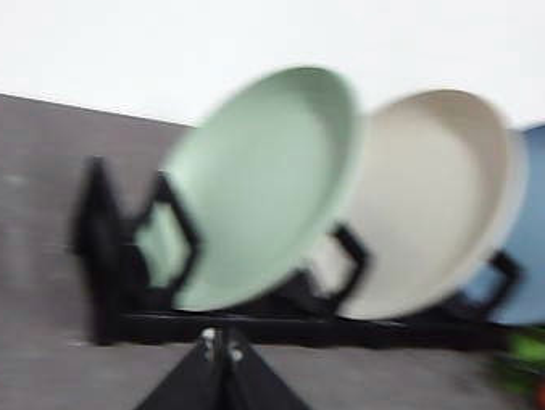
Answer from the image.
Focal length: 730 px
the green plate near 266,183 distance to camera - 54 centimetres
the plate rack near 162,328 distance from viewpoint - 49 centimetres
the cream plate near 436,199 distance to camera - 57 centimetres
true distance the green plate near 266,183 to point 471,4 - 50 centimetres
camera range to point 162,144 - 80 centimetres
point 373,226 camera distance - 60 centimetres
